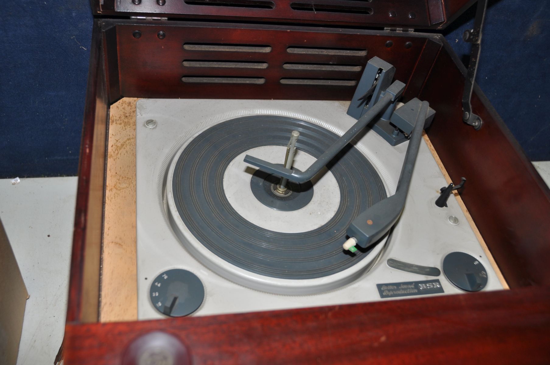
To grasp the numbered speed dial near [176, 292], the gripper must open about 0.05 m.
From the image, the width of the turntable platter is estimated at 0.19 m.
From the viewpoint of this photo, the grey lever near [336, 145] is 0.75 m away.
The distance of the bsr turntable near [295, 205] from the grey lever near [336, 145] is about 0.08 m.
